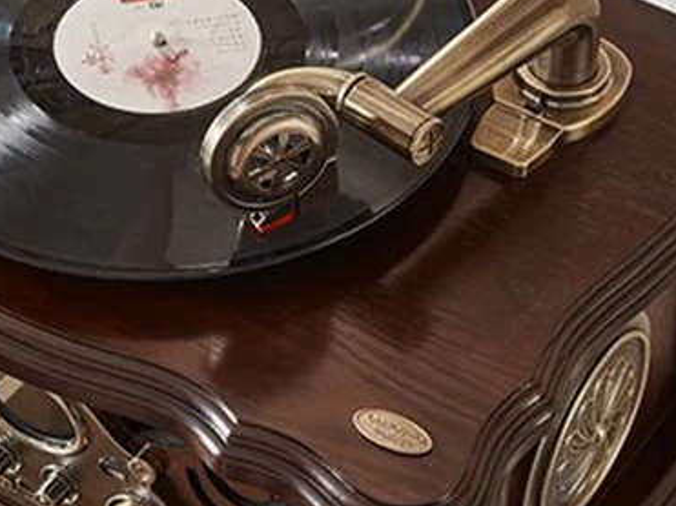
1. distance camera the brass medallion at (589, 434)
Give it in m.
roughly 1.73 m
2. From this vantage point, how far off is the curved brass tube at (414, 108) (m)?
roughly 1.58 m
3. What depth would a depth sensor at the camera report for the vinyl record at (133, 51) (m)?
roughly 1.69 m
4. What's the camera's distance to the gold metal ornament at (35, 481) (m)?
roughly 1.74 m
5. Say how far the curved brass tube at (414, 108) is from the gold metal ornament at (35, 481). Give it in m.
roughly 0.29 m
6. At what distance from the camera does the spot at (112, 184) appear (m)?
roughly 1.62 m
